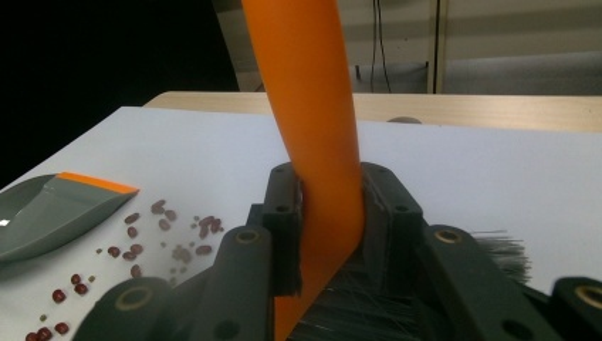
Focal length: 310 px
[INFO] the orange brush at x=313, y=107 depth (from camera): 0.08 m
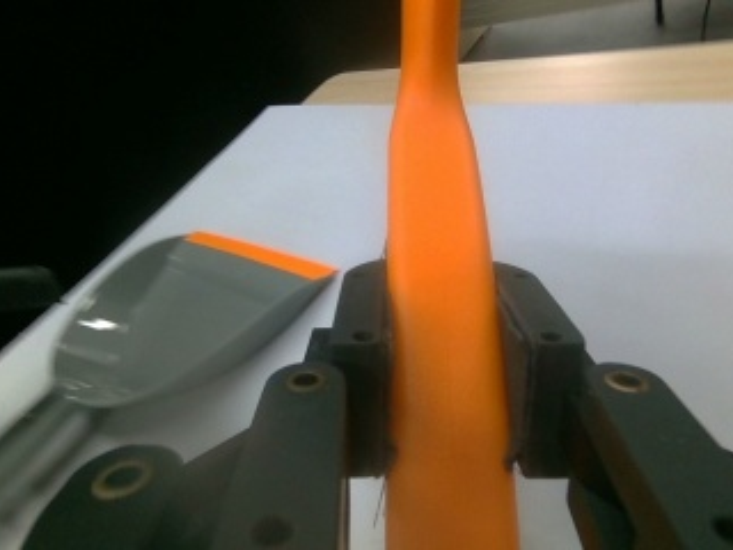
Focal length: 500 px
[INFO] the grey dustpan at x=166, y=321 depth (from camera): 0.36 m
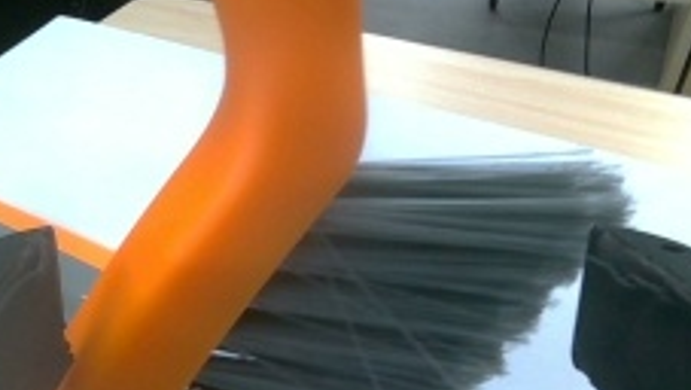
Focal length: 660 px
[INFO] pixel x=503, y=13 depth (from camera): 1.80 m
